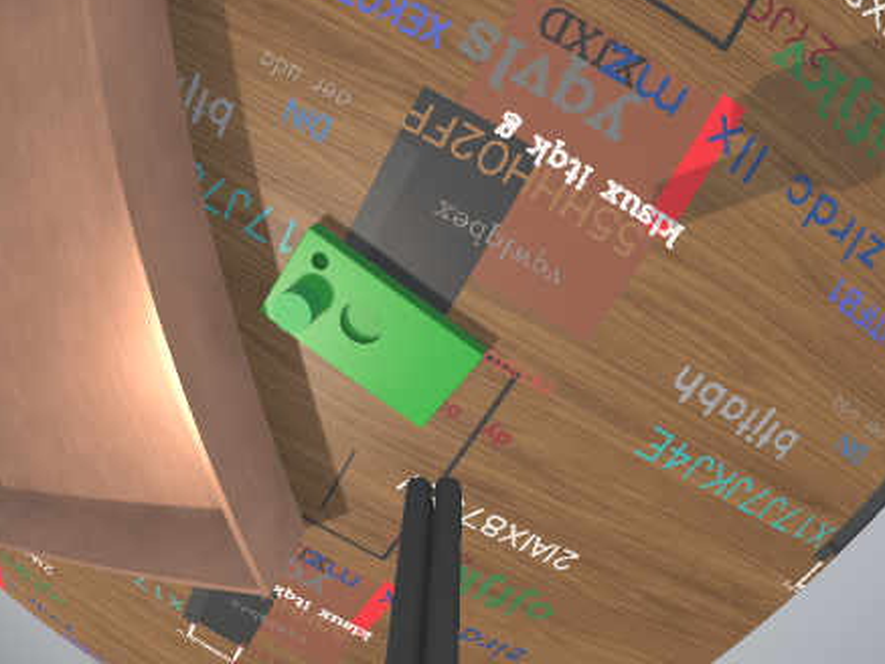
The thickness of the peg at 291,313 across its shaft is 2 centimetres.
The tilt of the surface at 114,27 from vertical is 0°.
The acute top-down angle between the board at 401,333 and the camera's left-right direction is 35°.
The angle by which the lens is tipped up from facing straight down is 24°.
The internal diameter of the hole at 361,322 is 2 centimetres.
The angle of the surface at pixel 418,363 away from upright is 90°.
